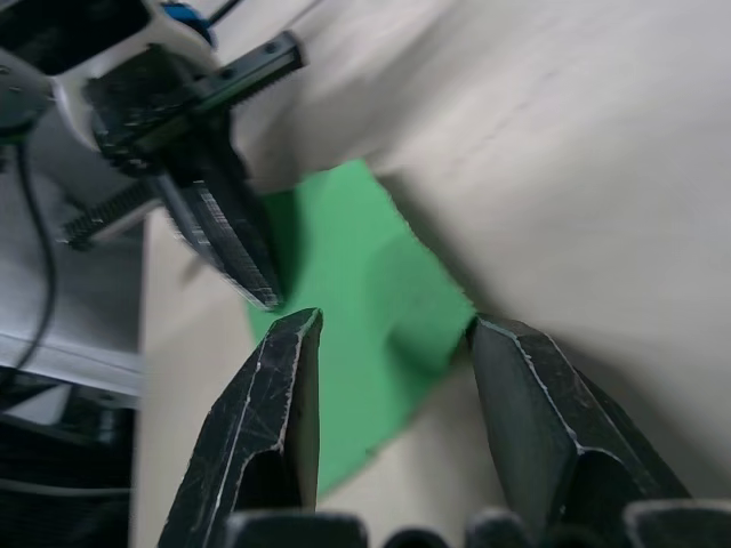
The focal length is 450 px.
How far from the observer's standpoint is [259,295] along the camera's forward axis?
0.144 m

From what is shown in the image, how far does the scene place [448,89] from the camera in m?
0.151

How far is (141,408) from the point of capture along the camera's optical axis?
6.94 inches

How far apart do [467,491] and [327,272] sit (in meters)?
0.075

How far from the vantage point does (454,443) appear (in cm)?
9.7

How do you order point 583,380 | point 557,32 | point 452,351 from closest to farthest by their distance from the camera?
point 583,380
point 452,351
point 557,32

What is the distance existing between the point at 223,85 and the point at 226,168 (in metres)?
0.030

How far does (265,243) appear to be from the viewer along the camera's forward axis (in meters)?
0.148

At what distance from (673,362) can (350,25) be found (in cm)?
20.0

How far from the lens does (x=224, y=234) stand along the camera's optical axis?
14.7 centimetres

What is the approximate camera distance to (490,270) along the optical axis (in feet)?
0.364

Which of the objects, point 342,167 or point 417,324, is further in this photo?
point 342,167

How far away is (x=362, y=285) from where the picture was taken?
0.126 m

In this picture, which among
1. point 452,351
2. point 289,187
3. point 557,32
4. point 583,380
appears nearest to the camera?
point 583,380

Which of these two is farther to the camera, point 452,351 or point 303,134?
point 303,134

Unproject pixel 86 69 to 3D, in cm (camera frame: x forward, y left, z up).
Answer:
(14.7, 9.4, 6.8)

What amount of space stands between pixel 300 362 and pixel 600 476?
0.047m

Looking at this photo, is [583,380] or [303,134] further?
[303,134]

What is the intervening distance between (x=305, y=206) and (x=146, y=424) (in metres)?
0.103

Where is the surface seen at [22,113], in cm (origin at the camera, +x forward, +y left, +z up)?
(22.7, 17.8, 8.1)

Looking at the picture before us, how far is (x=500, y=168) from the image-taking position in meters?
0.124

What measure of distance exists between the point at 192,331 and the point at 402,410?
10.3cm

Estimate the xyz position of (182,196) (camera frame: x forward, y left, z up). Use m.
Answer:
(0.151, 0.063, 0.025)
